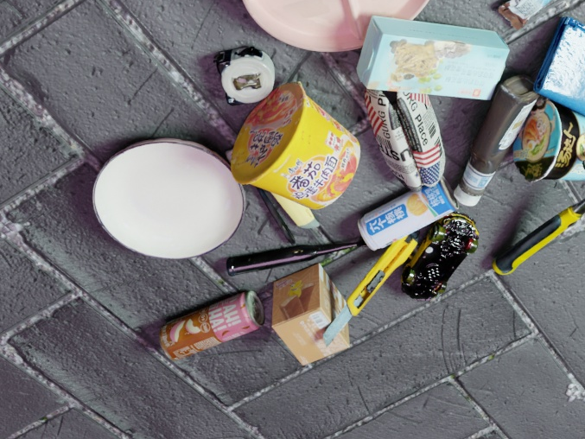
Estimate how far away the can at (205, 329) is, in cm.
116.1
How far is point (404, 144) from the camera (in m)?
0.993
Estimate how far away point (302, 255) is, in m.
1.119
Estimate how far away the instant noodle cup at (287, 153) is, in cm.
98.2
